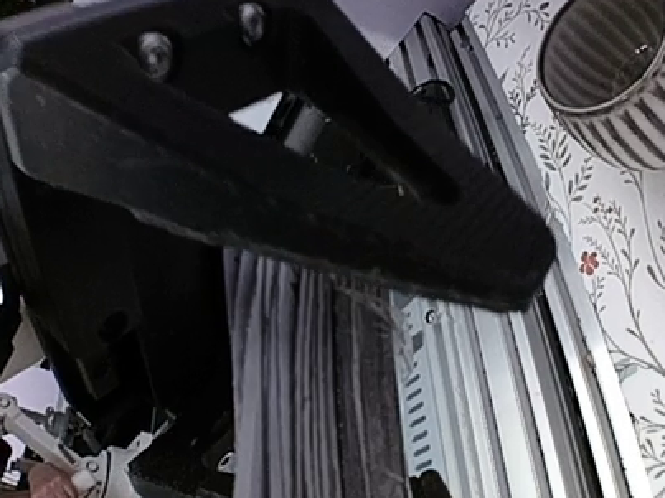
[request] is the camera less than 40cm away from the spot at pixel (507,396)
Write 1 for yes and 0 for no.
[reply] 1
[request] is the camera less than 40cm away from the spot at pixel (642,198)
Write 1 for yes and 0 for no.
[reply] 1
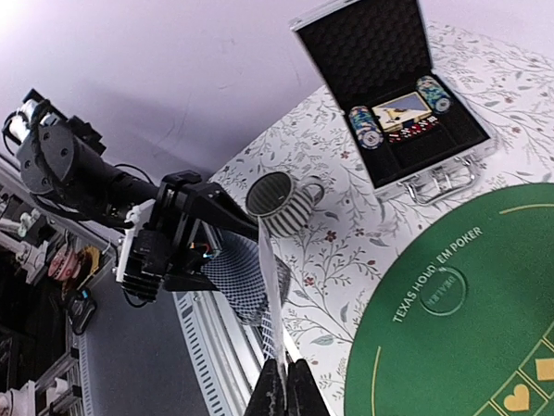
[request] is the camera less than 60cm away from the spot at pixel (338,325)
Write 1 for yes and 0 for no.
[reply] 1
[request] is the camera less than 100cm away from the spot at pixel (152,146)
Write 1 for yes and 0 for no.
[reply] 1
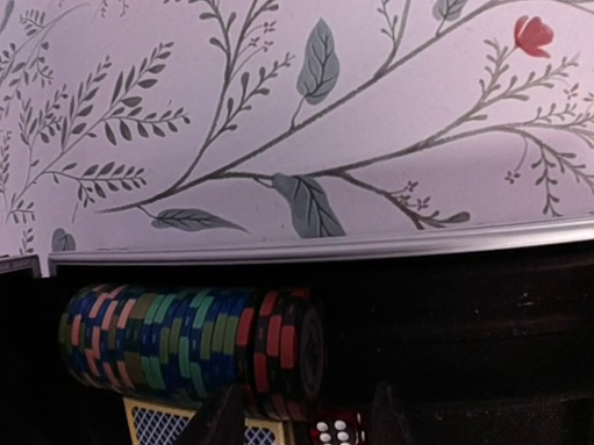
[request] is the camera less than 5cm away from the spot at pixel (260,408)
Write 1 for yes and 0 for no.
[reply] 0
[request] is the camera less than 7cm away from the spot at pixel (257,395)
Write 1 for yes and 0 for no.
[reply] 0
